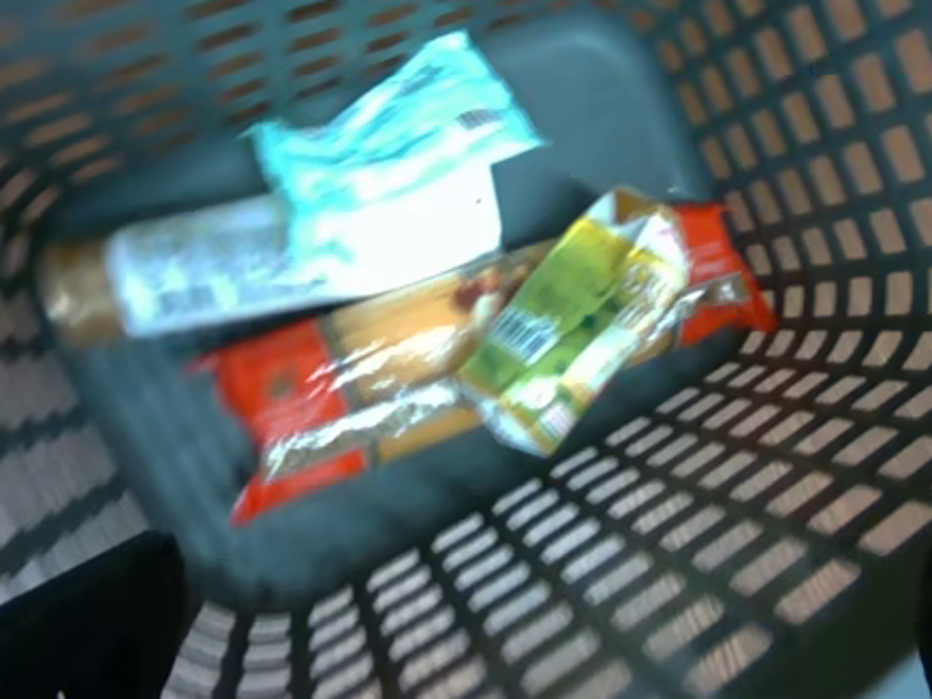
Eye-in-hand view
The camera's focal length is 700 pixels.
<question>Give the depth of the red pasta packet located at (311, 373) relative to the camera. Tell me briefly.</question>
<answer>Roughly 326mm.</answer>
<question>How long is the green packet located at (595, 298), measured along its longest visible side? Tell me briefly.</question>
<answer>Approximately 137mm.</answer>
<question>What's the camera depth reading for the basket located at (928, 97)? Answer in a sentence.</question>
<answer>It's roughly 289mm from the lens.</answer>
